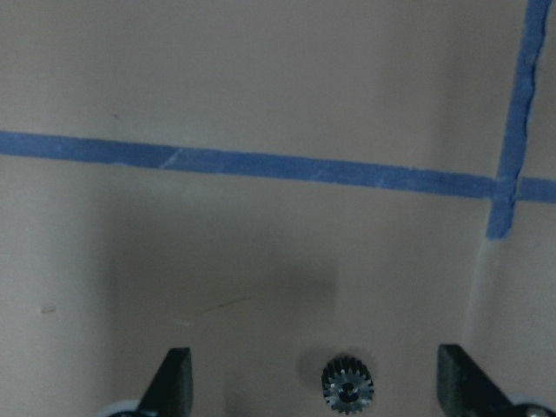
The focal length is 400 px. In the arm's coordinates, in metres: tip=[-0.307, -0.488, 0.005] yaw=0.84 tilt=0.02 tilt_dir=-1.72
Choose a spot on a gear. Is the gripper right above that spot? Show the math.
Gear: at (348, 388)
Where the gripper would land: (309, 333)
Gap right in the image ~ 0.016 m
Gap up in the image ~ -0.023 m
Image right, in the arm's axes = (cos(yaw), sin(yaw)) = (cos(0.84), sin(0.84)) = (0.667, 0.745)
Image up, in the arm's axes = (-sin(yaw), cos(yaw)) = (-0.745, 0.667)
Move = gap right * image right + gap up * image up = 0.016 * (0.667, 0.745) + (-0.023) * (-0.745, 0.667) = (0.028, -0.003) m
Target = tip + move = (-0.307, -0.488) + (0.028, -0.003) = (-0.279, -0.491) m
Distance to move = sqrt(0.028**2 + (-0.003)**2) = 0.028 m
Lined up (within 0.02 m)? 0.028 >= 0.02, so no
